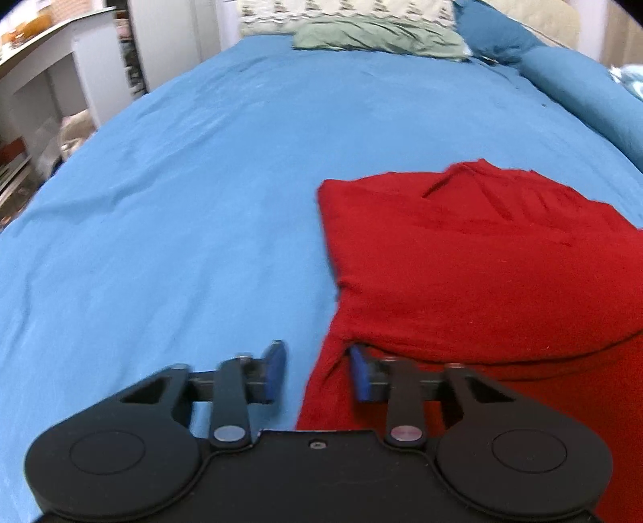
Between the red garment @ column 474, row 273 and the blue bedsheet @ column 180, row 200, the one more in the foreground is the red garment.
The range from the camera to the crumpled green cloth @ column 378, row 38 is twenty-nine inches.
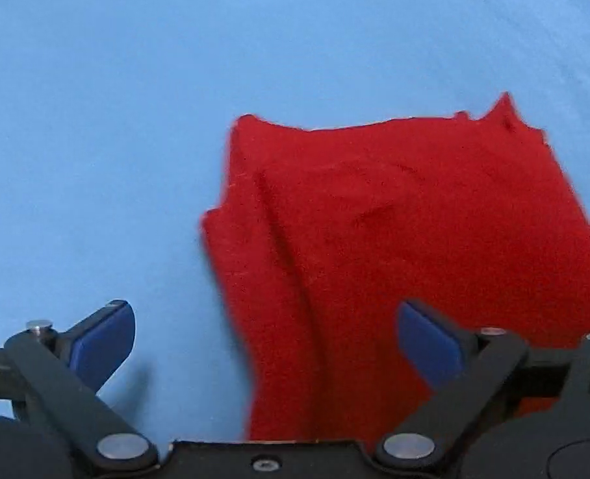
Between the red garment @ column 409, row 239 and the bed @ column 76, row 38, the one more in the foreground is the red garment.
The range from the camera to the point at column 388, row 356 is seven inches.
